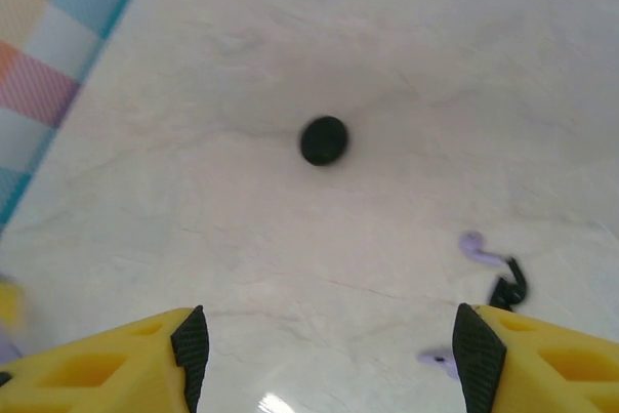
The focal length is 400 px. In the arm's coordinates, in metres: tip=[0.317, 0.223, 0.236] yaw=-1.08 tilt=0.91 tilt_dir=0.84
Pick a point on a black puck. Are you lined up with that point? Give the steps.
Black puck: pixel (324, 137)
Going straight down, the gripper lands at: (459, 331)
Offset right in the image ≈ -0.096 m
Offset up in the image ≈ 0.167 m
Image right, in the arm's axes = (cos(yaw), sin(yaw)) = (cos(-1.08), sin(-1.08)) = (0.471, -0.882)
Image up, in the arm's axes = (-sin(yaw), cos(yaw)) = (0.882, 0.471)
Move = offset right × image right + offset up × image up = -0.096 × (0.471, -0.882) + 0.167 × (0.882, 0.471) = (0.102, 0.163) m
Target = tip + move = (0.317, 0.223) + (0.102, 0.163) = (0.419, 0.386) m
Length of the move = √(0.102² + 0.163²) = 0.192 m
Lined up (within 0.02 m)? 0.192 ≥ 0.02, so no
